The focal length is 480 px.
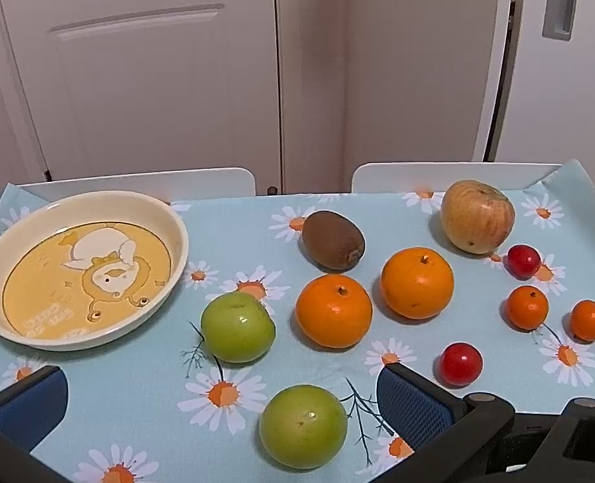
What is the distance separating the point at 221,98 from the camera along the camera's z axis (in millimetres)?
1325

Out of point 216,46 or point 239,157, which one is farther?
point 239,157

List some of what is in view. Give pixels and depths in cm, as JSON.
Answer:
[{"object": "kiwi", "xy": [333, 239], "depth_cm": 41.6}, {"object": "large apple", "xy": [478, 216], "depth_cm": 41.4}]

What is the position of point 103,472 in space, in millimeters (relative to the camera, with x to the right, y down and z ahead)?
(-124, 153, 272)

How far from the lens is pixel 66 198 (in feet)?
1.482

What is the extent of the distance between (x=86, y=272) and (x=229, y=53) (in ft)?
3.258

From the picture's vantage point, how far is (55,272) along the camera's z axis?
16.03 inches

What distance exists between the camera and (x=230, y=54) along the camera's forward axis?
1239mm

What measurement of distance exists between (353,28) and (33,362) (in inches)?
43.45

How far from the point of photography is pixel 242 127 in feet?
4.564

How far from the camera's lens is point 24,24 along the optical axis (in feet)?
3.552

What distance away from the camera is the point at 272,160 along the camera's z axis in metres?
1.479

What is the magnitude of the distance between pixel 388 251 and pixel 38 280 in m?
0.330

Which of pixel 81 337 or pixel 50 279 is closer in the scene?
pixel 81 337

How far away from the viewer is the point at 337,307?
0.342m

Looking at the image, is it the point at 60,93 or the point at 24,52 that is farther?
the point at 60,93

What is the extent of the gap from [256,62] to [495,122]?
2.789 feet

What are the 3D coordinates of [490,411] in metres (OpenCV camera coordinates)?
(0.042, 0.035, 0.092)
